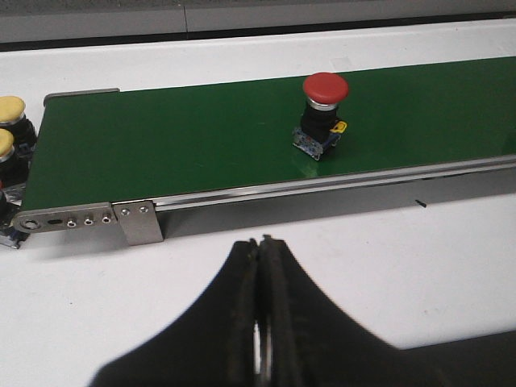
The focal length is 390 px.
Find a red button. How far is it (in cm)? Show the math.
Pixel: (325, 88)
Edge pixels: (303, 88), (348, 88)
Size in the image = 348 - 303 = 45 px
Actual size ≈ 3.8 cm
Depth = focal length * actual size / size in the image = 390 * 3.8 / 45 = 32.9 cm
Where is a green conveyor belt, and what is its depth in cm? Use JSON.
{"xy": [127, 145], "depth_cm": 38.5}
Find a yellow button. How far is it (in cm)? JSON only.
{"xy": [11, 105], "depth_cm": 41.5}
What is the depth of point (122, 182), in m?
0.356
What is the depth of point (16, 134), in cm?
42.5
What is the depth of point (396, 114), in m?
0.421
